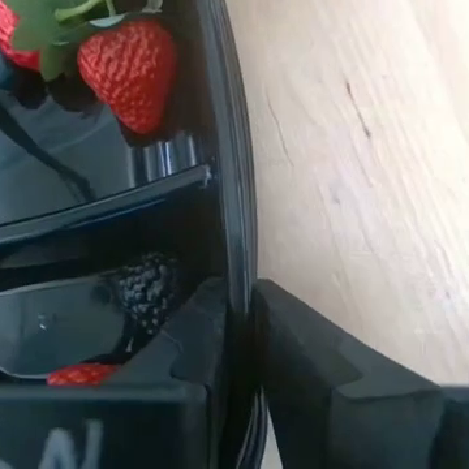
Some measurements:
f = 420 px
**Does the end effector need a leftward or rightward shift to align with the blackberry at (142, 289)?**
left

